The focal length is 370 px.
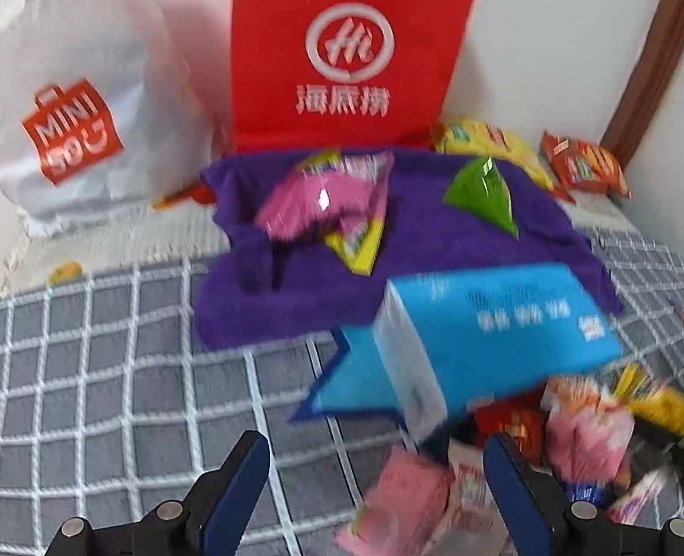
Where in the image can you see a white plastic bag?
(68,95)

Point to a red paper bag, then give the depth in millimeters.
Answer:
(347,42), 305 millimeters

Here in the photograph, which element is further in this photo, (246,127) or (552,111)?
(552,111)

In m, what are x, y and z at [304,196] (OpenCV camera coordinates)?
(-0.028, -0.061, 0.270)

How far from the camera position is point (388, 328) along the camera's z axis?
0.724 feet

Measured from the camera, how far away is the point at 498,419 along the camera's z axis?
17.4 cm

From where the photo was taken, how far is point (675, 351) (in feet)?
0.88

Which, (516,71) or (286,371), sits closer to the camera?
(286,371)

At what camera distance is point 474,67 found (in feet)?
1.48

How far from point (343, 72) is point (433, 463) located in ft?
1.15

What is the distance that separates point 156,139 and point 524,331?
34.0 centimetres

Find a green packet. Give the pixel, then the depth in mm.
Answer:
[483, 197], 352 mm

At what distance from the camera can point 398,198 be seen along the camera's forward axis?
1.225ft

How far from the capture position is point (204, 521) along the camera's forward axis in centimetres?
6.2

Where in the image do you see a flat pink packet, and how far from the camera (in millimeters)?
(406,499), 154 millimeters

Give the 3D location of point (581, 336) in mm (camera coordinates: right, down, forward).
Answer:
(154, 32, 197)

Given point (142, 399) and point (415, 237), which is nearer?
point (142, 399)

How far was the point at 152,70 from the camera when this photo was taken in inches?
9.69

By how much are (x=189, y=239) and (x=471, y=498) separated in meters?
0.29

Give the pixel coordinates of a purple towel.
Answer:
(288,286)

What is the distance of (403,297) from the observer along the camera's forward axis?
20.5cm

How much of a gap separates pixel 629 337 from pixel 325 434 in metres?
0.31
